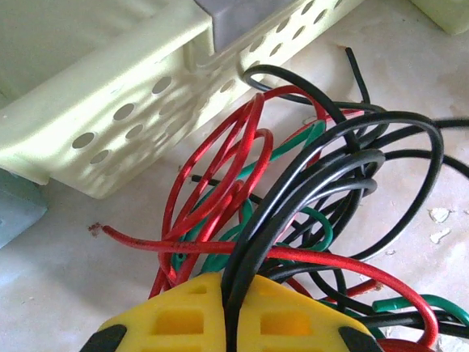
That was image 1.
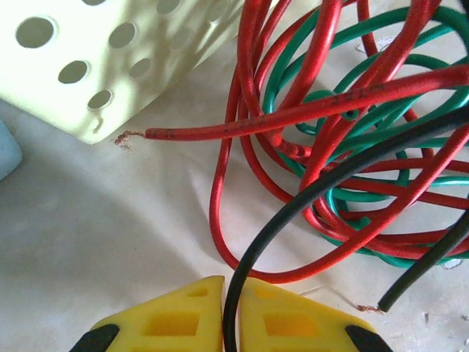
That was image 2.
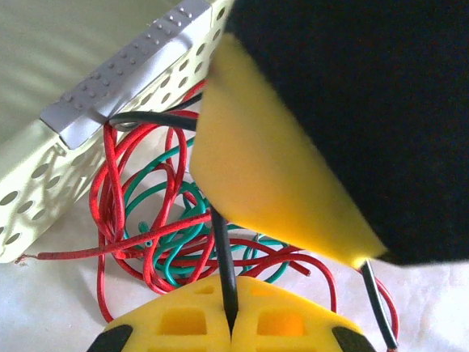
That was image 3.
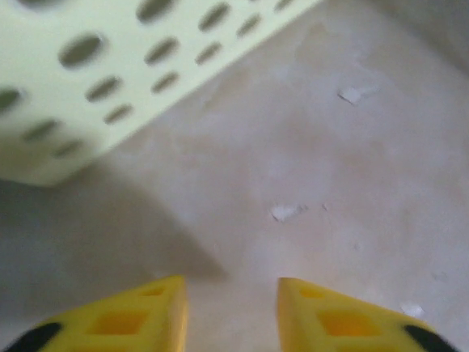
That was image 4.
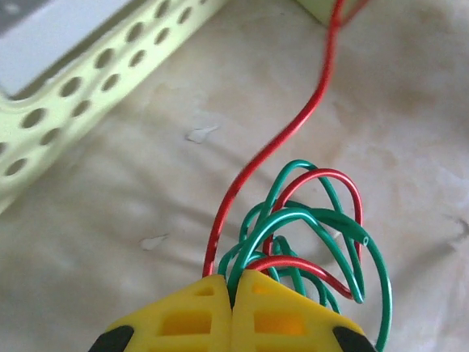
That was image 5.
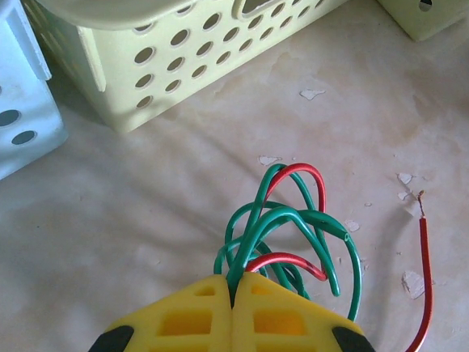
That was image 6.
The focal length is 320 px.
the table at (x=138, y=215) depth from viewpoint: 14.0cm
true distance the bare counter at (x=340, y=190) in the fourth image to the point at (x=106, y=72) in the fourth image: 8.3cm
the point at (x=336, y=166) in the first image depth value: 7.9cm
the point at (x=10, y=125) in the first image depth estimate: 6.3cm
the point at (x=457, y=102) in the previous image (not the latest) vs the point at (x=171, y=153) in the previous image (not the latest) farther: the point at (x=457, y=102) in the previous image (not the latest)
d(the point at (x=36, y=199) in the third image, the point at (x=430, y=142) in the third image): 14.8cm
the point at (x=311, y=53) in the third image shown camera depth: 3.5cm
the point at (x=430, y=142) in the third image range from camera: 3.4cm
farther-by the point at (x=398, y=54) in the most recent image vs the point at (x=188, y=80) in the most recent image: 7.0cm
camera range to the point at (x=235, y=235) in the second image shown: 10.4cm
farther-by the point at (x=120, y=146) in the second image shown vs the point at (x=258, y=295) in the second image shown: 3.2cm
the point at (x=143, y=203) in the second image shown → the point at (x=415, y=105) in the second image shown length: 10.1cm
